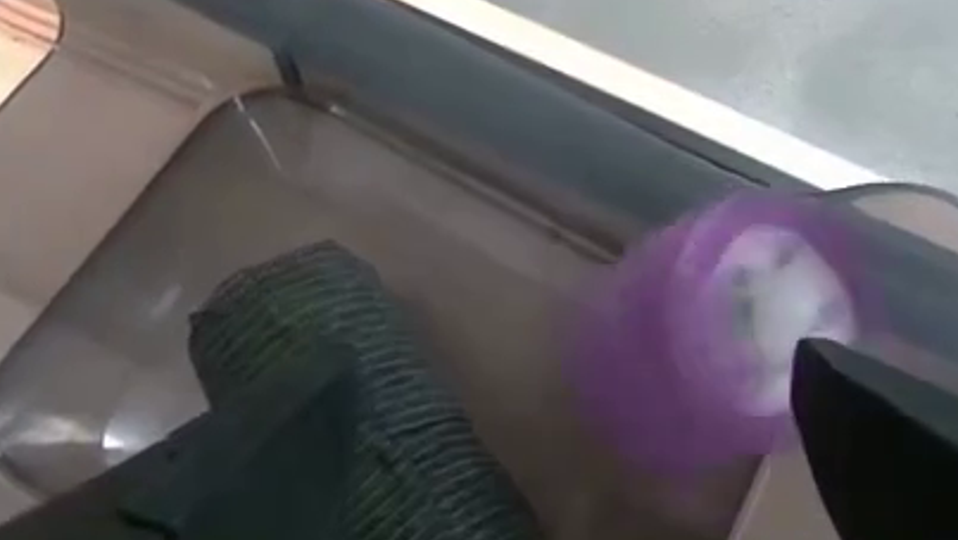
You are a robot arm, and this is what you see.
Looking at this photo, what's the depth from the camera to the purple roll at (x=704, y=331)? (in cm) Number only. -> 14
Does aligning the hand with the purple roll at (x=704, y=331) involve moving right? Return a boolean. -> true
